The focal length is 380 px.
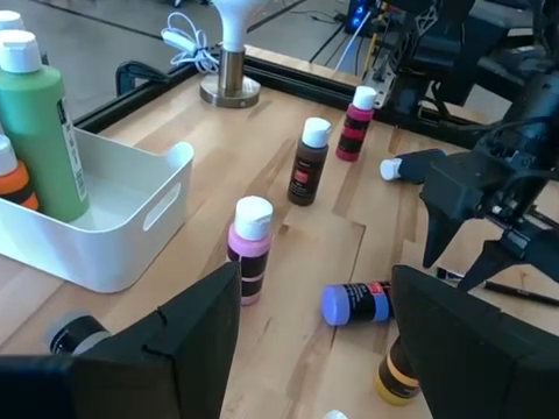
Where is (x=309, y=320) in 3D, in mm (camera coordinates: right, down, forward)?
(26, 96, 325)

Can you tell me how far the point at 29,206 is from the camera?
0.313 m

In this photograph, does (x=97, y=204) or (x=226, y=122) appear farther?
(x=226, y=122)

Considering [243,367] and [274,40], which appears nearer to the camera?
[243,367]

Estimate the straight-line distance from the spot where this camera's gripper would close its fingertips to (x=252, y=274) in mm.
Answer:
194

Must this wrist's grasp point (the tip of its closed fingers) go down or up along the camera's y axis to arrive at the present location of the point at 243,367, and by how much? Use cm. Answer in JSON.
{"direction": "down", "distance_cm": 10.0}

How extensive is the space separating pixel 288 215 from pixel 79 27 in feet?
10.700

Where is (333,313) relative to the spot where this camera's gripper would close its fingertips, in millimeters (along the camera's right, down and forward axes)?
(33, 65, 199)

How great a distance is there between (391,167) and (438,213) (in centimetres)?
14.8

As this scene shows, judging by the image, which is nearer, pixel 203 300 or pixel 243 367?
pixel 203 300

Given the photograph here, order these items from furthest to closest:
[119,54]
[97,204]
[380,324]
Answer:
[119,54] > [97,204] > [380,324]

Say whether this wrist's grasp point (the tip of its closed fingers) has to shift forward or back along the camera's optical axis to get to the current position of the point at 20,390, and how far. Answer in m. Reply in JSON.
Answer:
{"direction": "back", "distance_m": 0.073}

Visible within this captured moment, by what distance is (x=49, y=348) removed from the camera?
0.822 ft

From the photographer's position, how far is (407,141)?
1.991 ft

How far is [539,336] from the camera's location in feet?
0.209

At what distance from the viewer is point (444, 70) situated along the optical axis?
564 mm

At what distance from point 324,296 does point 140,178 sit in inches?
8.82

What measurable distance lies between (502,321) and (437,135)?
2.015 ft

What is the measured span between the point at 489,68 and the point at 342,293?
745mm

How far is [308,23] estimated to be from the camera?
3.874 metres

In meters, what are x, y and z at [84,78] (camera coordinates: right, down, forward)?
(-1.211, -0.814, 2.346)

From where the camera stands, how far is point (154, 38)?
298.4 centimetres

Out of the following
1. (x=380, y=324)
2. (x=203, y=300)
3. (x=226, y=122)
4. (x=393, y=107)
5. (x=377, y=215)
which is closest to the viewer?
(x=203, y=300)

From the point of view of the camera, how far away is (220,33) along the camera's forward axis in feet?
10.684

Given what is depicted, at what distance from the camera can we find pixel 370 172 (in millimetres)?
518

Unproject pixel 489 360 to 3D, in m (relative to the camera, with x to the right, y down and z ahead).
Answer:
(0.036, 0.026, 0.063)

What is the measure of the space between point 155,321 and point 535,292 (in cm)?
44.1
